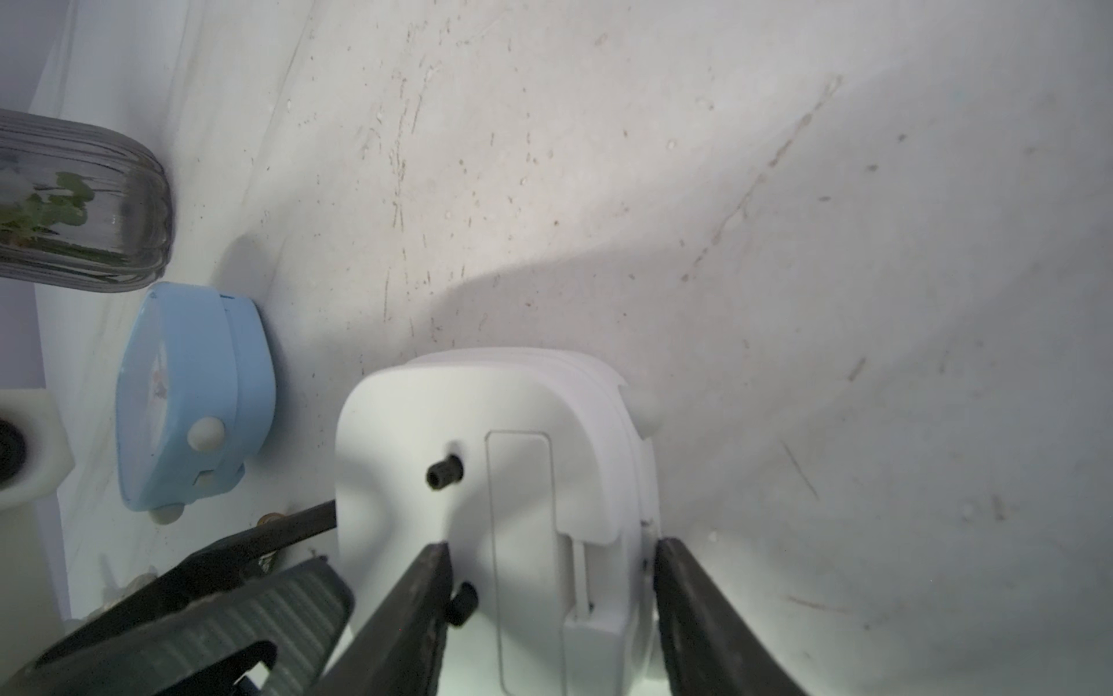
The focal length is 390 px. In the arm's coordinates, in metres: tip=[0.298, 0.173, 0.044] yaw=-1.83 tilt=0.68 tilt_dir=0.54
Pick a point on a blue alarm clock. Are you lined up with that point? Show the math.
Blue alarm clock: at (192, 398)
Going straight down, the gripper lands at: (551, 561)
Gap right in the image ≈ -0.168 m
Gap up in the image ≈ 0.026 m
Image right, in the arm's axes = (cos(yaw), sin(yaw)) = (cos(-1.83), sin(-1.83)) = (-0.256, -0.967)
Image up, in the arm's axes = (-sin(yaw), cos(yaw)) = (0.967, -0.256)
Move = gap right × image right + gap up × image up = -0.168 × (-0.256, -0.967) + 0.026 × (0.967, -0.256) = (0.068, 0.156) m
Goal = tip + move = (0.298, 0.173) + (0.068, 0.156) = (0.366, 0.329) m
Length of the move = √(0.068² + 0.156²) = 0.170 m
Lined up (within 0.02 m)? 0.170 ≥ 0.02, so no
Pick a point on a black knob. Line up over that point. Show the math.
Black knob: at (443, 473)
Going straight down, the gripper lands at: (551, 561)
Gap right in the image ≈ -0.018 m
Gap up in the image ≈ 0.022 m
Image right, in the arm's axes = (cos(yaw), sin(yaw)) = (cos(-1.83), sin(-1.83)) = (-0.256, -0.967)
Image up, in the arm's axes = (-sin(yaw), cos(yaw)) = (0.967, -0.256)
Move = gap right × image right + gap up × image up = -0.018 × (-0.256, -0.967) + 0.022 × (0.967, -0.256) = (0.026, 0.012) m
Goal = tip + move = (0.298, 0.173) + (0.026, 0.012) = (0.324, 0.185) m
Length of the move = √(0.026² + 0.012²) = 0.029 m
Already lined up (within 0.02 m)? 0.029 ≥ 0.02, so no
